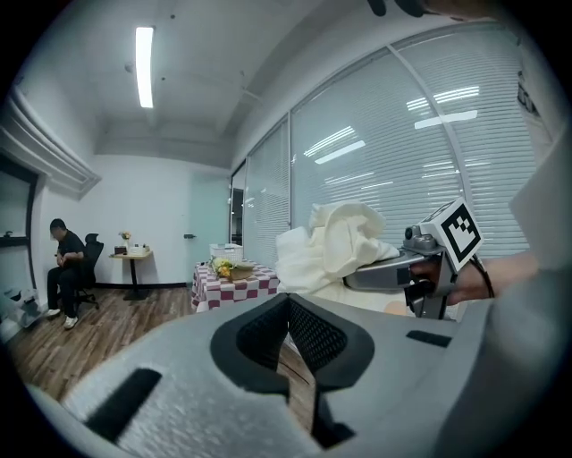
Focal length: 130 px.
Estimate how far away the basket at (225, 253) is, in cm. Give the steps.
Actual span ≈ 27.2 cm
Edge pixels: (210, 253), (242, 253)
Span in the image = 242 - 210 = 32 px
Depth = focal length * actual span / span in the image = 130 * 27.2 / 32 = 110.5 cm
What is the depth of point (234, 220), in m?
2.823
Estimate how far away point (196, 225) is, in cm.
233.6
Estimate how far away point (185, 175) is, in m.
2.203
